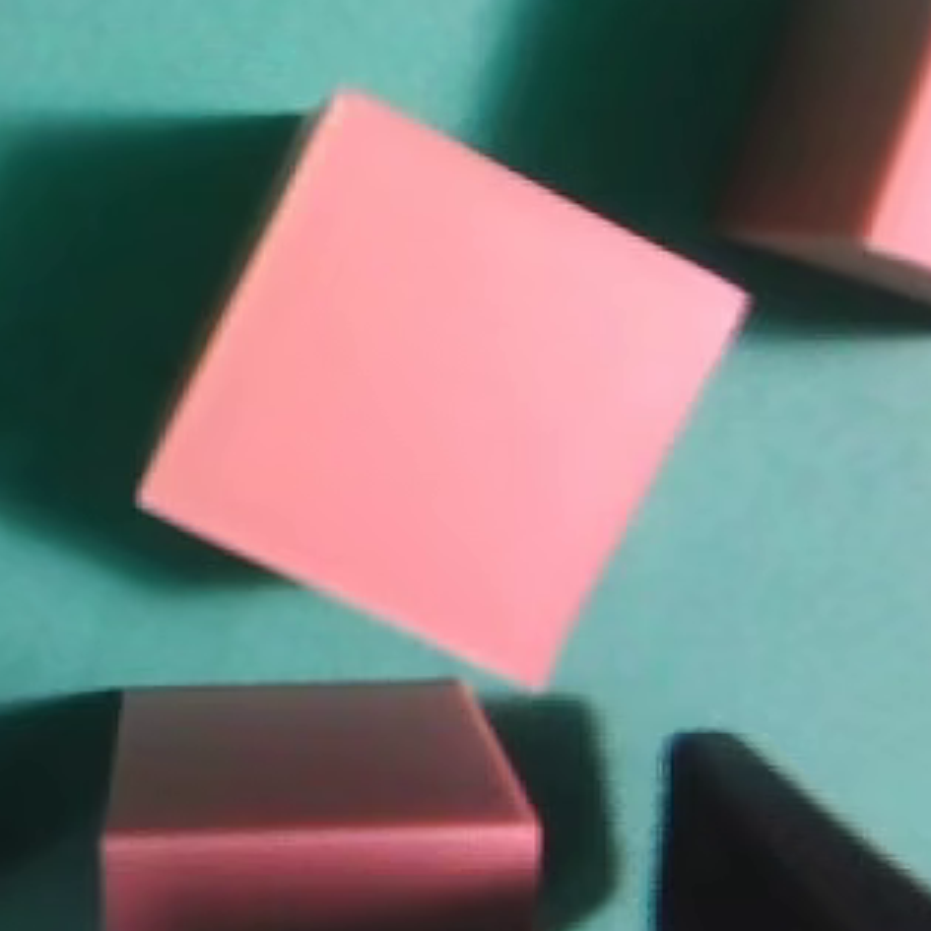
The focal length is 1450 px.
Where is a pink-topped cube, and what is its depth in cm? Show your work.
Position in the image: (430, 412)
Endpoints: (235, 291), (642, 495)
Size in the image = sqrt((642 - 235)^2 + (495 - 291)^2) = 455 px
True size ≈ 3.0 cm
Distance from the camera = focal length * true size / size in the image = 1450 * 3.0 / 455 = 9.6 cm
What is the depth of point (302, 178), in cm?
9.2
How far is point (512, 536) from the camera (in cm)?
9.5
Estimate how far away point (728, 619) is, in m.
0.13
